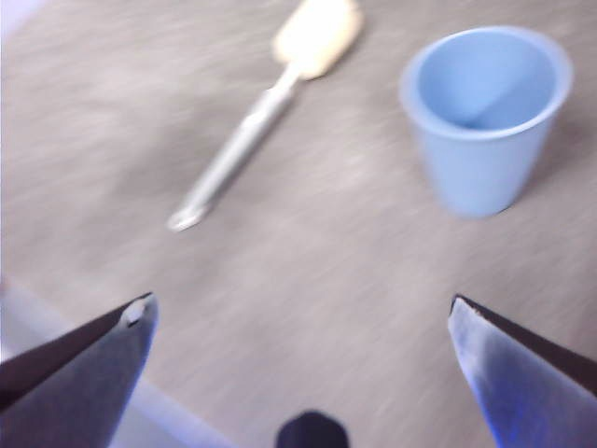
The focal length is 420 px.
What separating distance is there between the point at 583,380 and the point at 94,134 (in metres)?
0.53

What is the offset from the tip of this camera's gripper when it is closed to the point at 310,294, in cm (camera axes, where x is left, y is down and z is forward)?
(-0.3, 2.8, 18.2)

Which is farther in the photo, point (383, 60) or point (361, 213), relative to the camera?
point (383, 60)

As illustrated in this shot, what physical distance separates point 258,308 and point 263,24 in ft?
1.14

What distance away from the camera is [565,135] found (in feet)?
1.04

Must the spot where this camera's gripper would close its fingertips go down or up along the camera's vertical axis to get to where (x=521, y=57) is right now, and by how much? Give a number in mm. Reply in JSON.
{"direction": "up", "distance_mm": 120}

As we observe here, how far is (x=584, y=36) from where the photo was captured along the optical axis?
35.7 cm

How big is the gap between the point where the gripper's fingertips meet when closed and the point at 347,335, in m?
0.17

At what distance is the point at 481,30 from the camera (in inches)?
9.64

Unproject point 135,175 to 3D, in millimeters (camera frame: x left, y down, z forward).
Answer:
(175, -48, 434)

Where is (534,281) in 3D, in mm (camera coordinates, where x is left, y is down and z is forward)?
(-148, 38, 275)

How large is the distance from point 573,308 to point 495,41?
16.8cm

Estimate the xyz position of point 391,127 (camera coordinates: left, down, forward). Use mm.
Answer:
(-75, -84, 370)

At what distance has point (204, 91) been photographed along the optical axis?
18.48 inches

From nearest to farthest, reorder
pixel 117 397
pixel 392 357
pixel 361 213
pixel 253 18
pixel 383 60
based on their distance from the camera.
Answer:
pixel 117 397 < pixel 392 357 < pixel 361 213 < pixel 383 60 < pixel 253 18

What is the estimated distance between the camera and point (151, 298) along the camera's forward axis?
0.346 feet

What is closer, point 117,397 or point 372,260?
point 117,397

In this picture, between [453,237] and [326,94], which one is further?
[326,94]

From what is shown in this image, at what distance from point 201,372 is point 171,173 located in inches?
8.00

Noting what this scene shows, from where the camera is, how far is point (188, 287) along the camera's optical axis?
0.35 metres

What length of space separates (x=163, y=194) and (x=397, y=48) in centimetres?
27.0

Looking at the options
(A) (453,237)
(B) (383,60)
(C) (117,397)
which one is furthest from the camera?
(B) (383,60)

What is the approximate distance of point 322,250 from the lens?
330 mm

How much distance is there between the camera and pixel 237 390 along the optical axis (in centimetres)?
29.7

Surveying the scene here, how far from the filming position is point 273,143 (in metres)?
0.40

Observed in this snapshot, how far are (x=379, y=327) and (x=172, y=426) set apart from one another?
0.531 ft

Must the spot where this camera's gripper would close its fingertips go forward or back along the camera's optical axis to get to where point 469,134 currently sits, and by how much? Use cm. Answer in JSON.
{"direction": "forward", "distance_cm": 8.1}
